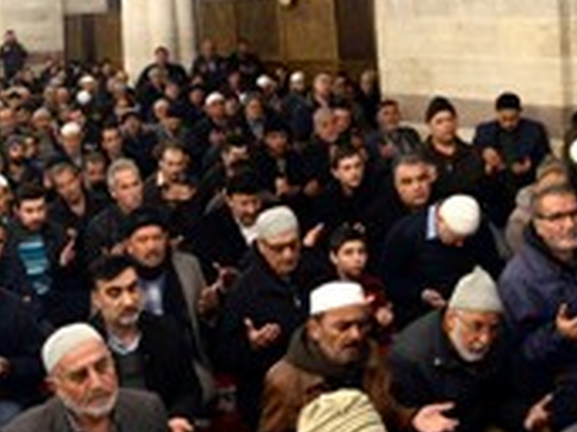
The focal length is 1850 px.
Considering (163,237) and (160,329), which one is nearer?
(160,329)

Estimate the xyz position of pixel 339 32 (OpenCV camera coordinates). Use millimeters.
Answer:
(486, -1799, 18223)

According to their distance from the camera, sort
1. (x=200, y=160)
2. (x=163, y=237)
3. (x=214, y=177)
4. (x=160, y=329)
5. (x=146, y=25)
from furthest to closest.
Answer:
(x=146, y=25)
(x=200, y=160)
(x=214, y=177)
(x=163, y=237)
(x=160, y=329)

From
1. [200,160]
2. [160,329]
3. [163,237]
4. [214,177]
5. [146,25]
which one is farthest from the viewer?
[146,25]

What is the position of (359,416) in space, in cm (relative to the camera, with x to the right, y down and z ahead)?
(16, 46, 431)

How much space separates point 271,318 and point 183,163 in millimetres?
2838

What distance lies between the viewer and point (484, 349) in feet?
19.7

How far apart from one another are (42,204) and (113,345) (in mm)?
2751

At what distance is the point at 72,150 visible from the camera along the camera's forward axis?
43.6ft

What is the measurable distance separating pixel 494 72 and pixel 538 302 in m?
5.48

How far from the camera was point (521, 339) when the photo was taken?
659cm

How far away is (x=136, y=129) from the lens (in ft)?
45.3

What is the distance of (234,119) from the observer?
14.3m

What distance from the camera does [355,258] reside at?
7.05 meters

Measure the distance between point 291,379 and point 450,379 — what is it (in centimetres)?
53

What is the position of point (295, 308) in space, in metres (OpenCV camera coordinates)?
(0.02, 0.36, 7.24)

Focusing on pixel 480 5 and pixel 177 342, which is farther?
pixel 480 5

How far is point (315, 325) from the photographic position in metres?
5.85

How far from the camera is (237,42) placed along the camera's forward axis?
2089cm

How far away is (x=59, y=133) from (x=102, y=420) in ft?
31.3

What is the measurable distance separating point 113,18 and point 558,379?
74.7 feet

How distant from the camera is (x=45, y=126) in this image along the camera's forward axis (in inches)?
587

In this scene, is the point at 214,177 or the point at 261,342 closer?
the point at 261,342
